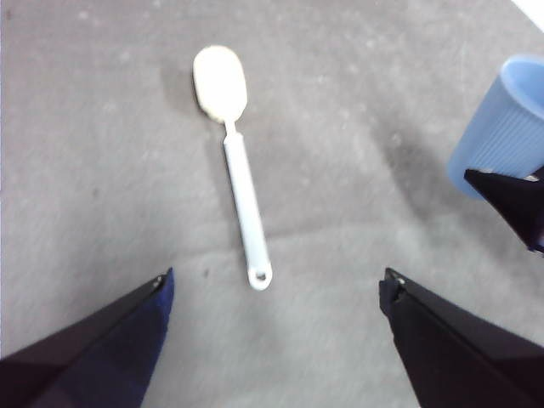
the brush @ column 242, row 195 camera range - 36.8 centimeters
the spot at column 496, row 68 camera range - 72.2 centimeters
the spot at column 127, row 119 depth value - 40.0 centimeters
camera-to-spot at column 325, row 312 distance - 34.5 centimeters
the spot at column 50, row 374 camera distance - 7.1 centimeters
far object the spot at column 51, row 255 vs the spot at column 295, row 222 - the spot at column 295, row 222
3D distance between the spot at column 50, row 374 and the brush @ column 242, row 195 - 30.0 centimeters
